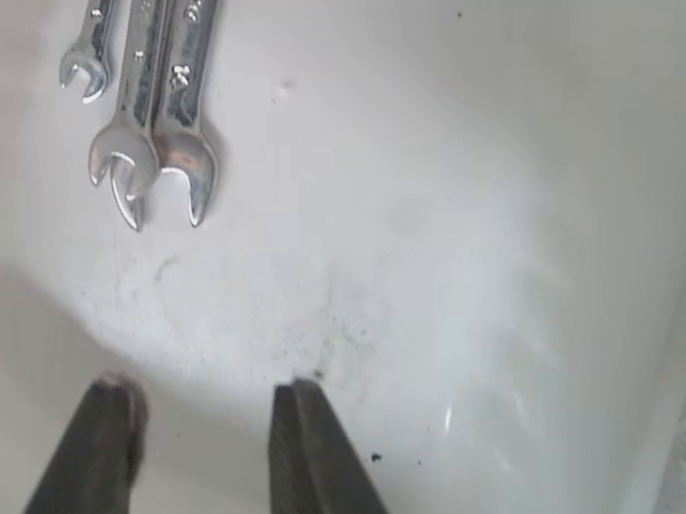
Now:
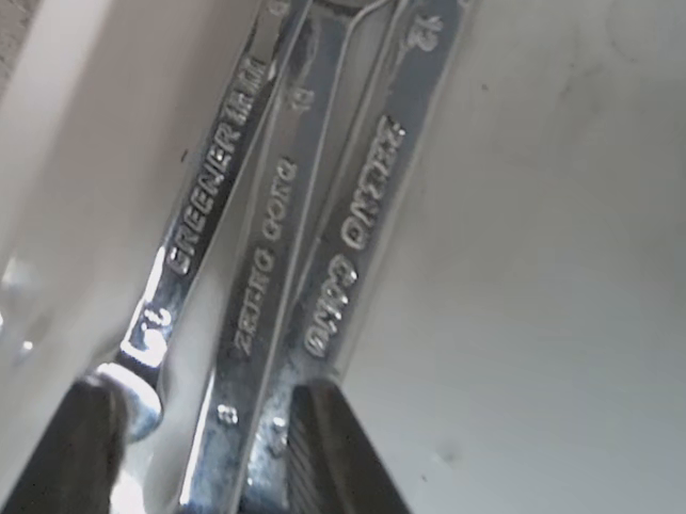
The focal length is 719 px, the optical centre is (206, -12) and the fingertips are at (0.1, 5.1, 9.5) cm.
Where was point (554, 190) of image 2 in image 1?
out of view
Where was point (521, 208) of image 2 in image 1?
out of view
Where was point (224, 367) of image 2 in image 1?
[140, 37]
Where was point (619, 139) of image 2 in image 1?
out of view
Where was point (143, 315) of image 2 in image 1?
[89, 14]
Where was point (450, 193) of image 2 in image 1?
out of view
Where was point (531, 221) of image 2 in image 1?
out of view
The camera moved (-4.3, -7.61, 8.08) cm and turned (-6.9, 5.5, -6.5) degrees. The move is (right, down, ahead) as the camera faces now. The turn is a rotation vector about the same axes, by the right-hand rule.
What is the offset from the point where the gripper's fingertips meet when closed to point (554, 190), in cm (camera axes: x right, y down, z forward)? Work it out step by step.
Same point in image 1: out of view, so can't triangulate
Depth ~ 12.3 cm
Right of the camera ~ 6.0 cm
Down from the camera ~ 3.2 cm
Offset = (right, down, depth) - fingertips = (6.0, 3.2, 12.3) - (0.1, 5.1, 9.5) = (5.9, -1.9, 2.8) cm
Would closing now pinch that exact spot? no
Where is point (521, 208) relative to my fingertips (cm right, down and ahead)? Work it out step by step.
Same point in image 1: out of view, so can't triangulate
Depth ~ 12.4 cm
Right of the camera ~ 5.4 cm
Down from the camera ~ 3.5 cm
Offset = (right, down, depth) - fingertips = (5.4, 3.5, 12.4) - (0.1, 5.1, 9.5) = (5.3, -1.6, 2.9) cm
Would closing now pinch that exact spot? no
